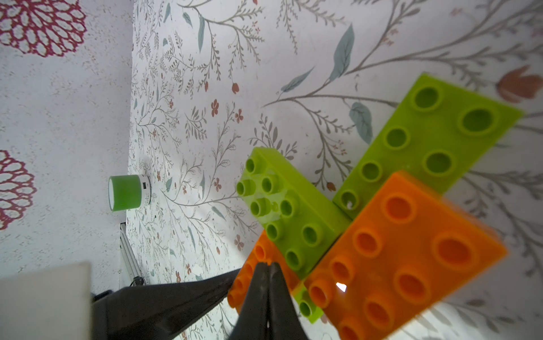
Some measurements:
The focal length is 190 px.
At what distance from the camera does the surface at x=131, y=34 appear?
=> The estimated depth of the surface at x=131, y=34 from the camera is 19.4 in.
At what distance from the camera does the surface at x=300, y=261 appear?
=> The estimated depth of the surface at x=300, y=261 from the camera is 3.5 in.
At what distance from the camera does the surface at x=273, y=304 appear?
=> The estimated depth of the surface at x=273, y=304 from the camera is 2.7 in.
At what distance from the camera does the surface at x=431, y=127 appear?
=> The estimated depth of the surface at x=431, y=127 from the camera is 2.8 in.
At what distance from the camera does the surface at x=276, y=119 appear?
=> The estimated depth of the surface at x=276, y=119 from the camera is 6.0 in.
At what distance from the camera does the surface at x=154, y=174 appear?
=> The estimated depth of the surface at x=154, y=174 from the camera is 14.3 in.
